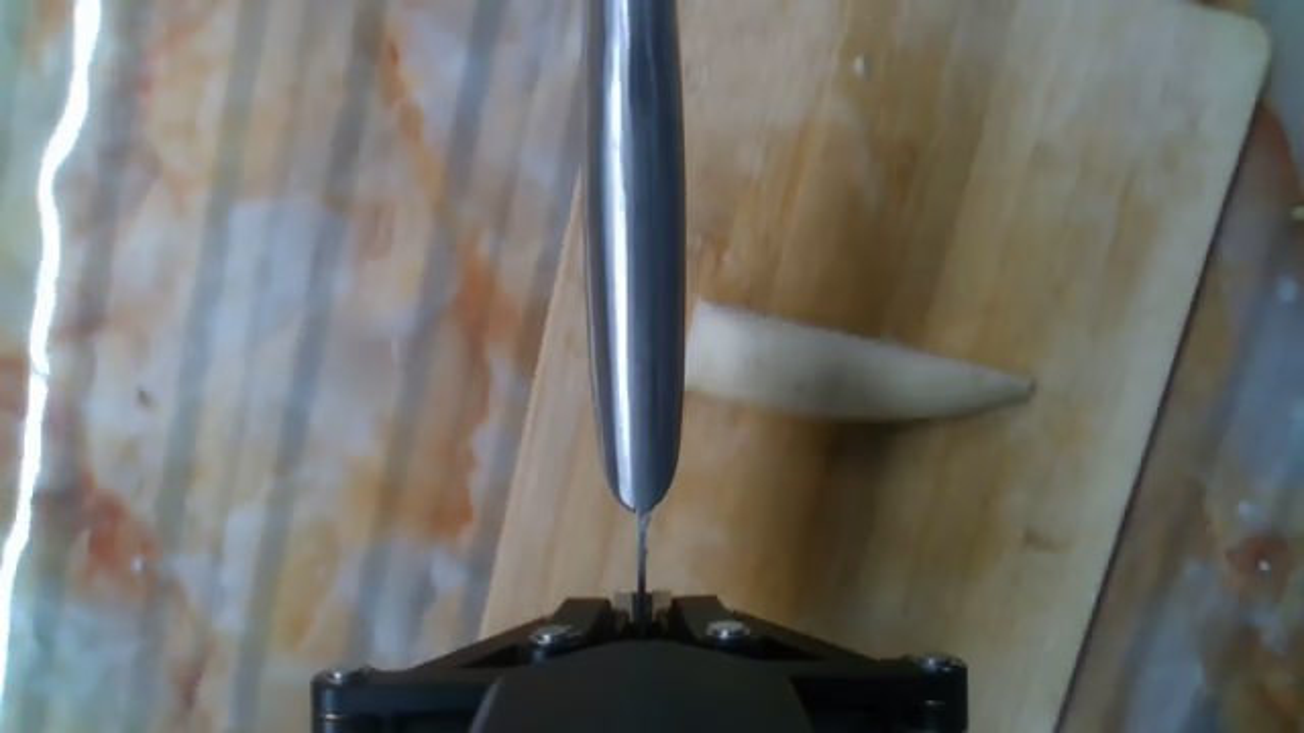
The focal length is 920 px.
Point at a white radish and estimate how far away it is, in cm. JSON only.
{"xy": [846, 375], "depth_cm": 32.2}
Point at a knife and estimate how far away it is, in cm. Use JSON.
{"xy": [634, 243], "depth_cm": 14.4}
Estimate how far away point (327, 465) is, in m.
0.360
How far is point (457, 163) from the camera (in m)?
0.343
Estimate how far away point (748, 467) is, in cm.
35.3
